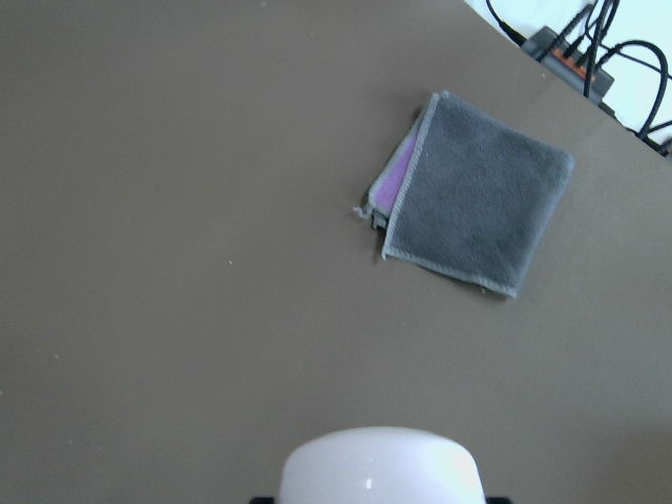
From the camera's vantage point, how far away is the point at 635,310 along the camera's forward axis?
0.36 metres

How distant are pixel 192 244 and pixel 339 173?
126mm

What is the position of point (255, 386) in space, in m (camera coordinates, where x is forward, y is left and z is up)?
(0.352, 0.059, -0.099)

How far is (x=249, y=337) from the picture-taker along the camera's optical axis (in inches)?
14.12

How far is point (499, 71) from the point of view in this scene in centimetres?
39.7

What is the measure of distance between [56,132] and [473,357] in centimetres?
36.9

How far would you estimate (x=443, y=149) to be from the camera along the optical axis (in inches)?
14.78

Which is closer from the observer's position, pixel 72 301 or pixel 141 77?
pixel 72 301

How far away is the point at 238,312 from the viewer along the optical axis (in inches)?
14.25

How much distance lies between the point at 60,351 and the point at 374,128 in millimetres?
291

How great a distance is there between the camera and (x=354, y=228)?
0.37m

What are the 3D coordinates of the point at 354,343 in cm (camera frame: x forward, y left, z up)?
(35.9, -1.3, -6.9)

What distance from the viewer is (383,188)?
0.37 metres

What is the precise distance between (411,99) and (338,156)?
0.08 metres

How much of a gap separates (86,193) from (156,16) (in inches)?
6.33

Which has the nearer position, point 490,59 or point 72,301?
point 72,301

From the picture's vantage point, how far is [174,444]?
344 mm

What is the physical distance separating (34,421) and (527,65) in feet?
1.53

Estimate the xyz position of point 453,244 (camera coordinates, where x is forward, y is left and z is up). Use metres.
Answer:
(0.363, -0.086, 0.005)

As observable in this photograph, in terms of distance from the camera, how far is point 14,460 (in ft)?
1.12
